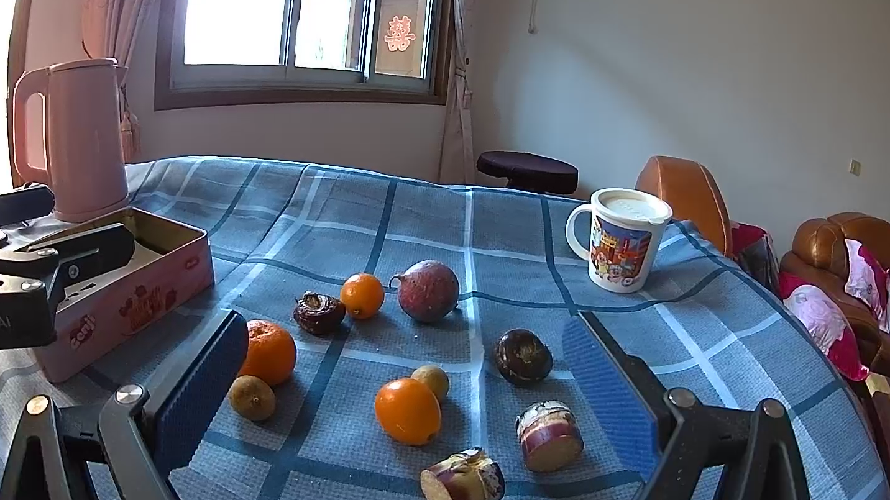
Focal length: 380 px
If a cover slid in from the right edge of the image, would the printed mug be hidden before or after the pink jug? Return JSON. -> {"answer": "before"}
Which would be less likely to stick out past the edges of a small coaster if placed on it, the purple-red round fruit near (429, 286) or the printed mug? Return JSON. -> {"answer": "the purple-red round fruit"}
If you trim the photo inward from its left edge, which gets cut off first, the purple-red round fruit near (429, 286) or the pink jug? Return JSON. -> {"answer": "the pink jug"}
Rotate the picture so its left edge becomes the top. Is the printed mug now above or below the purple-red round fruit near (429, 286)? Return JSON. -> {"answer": "below"}
